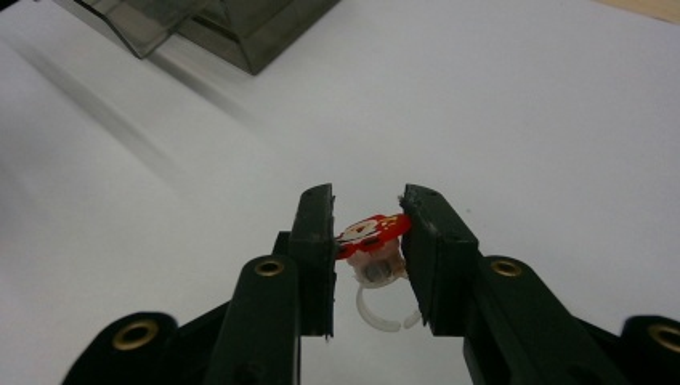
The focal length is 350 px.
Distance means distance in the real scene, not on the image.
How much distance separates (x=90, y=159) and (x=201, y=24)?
13.7 cm

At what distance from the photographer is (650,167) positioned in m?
0.213

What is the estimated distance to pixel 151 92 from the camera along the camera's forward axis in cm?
29.6

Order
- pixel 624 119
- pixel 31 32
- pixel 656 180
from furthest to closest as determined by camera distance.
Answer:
pixel 31 32 → pixel 624 119 → pixel 656 180

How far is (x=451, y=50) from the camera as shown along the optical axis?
279 millimetres

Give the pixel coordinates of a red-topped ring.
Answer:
(369, 231)

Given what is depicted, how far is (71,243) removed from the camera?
0.234 metres

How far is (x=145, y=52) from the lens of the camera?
0.212 metres

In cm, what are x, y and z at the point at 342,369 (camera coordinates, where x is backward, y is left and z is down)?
(-18.0, -0.2, 9.2)

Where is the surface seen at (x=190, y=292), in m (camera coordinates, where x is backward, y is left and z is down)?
(-0.209, 0.090, 0.061)

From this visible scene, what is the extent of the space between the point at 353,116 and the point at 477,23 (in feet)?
0.457

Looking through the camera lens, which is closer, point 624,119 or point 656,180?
point 656,180

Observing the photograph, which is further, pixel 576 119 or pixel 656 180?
pixel 576 119

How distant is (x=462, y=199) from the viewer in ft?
0.712

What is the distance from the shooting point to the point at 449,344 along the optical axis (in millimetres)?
180

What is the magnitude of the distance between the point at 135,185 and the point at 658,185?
34.2 centimetres

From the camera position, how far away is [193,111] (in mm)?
280

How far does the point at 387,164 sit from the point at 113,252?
0.623 feet
